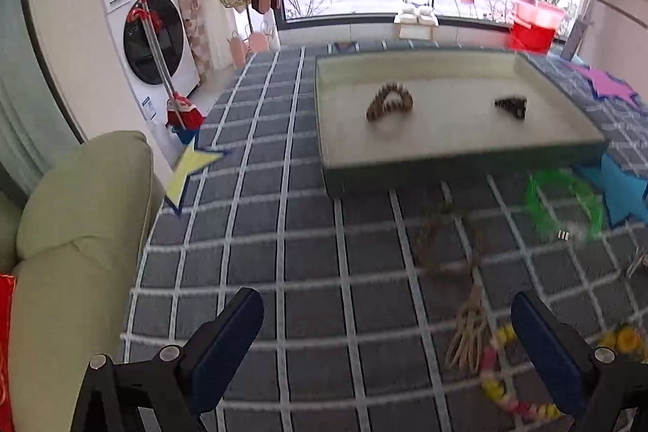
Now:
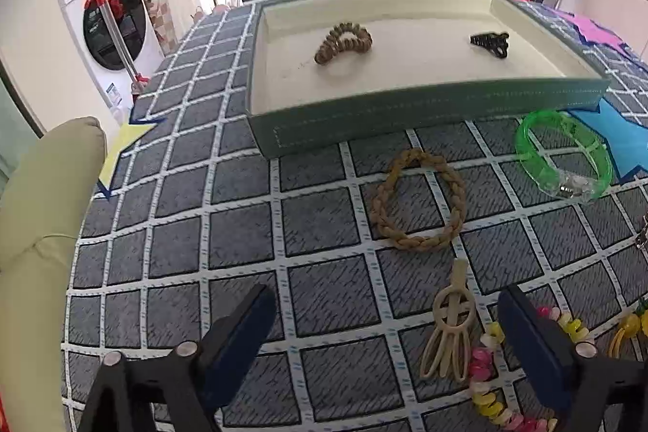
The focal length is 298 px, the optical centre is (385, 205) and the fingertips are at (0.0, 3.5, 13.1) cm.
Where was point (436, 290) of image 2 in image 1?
[459, 305]
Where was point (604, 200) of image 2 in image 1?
[595, 243]
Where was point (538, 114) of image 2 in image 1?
[545, 171]
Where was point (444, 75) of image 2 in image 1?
[472, 139]
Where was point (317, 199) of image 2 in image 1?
[373, 234]
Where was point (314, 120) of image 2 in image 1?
[372, 175]
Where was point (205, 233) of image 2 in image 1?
[280, 253]
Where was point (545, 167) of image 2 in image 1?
[547, 217]
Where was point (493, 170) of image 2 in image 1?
[506, 218]
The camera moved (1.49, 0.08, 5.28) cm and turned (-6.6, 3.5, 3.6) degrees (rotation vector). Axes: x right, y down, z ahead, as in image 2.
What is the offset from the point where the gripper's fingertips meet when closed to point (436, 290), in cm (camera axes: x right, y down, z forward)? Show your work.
Match in image 1: (459, 305)
Lens distortion: too large to triangulate
Depth by eye ≈ 12.9 cm
Right of the camera ≈ 2.3 cm
Down from the camera ≈ 3.8 cm
From the fingertips = (right, down, depth) - fingertips = (2.3, 3.8, 12.9) - (0.0, 3.5, 13.1) = (2.3, 0.3, -0.2) cm
Would closing now pinch that exact spot? maybe
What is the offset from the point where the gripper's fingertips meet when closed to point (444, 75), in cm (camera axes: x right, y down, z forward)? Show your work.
Match in image 1: (472, 139)
Lens distortion: too large to triangulate
Depth by eye ≈ 21.5 cm
Right of the camera ≈ 4.7 cm
Down from the camera ≈ -10.2 cm
From the fingertips = (right, down, depth) - fingertips = (4.7, -10.2, 21.5) - (0.0, 3.5, 13.1) = (4.7, -13.7, 8.4) cm
Would closing now pinch that exact spot? no
